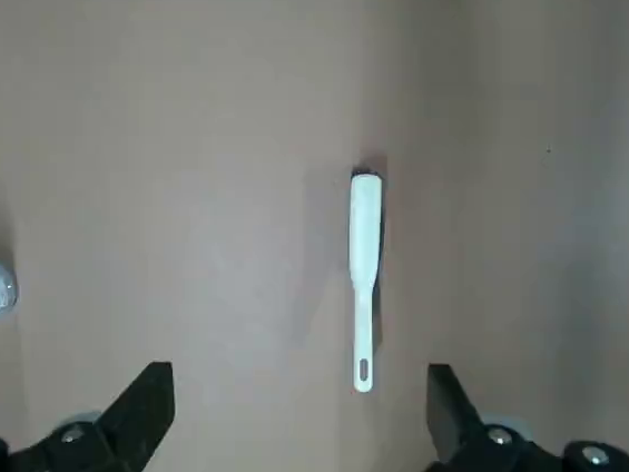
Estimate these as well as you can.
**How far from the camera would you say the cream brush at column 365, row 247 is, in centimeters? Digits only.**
55.0

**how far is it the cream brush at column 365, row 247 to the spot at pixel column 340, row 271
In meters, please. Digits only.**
0.078

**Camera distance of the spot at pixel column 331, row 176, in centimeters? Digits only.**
59.6

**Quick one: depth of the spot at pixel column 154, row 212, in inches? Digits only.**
24.0

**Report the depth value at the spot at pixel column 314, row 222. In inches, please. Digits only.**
23.8

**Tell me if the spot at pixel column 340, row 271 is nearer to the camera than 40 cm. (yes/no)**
No.

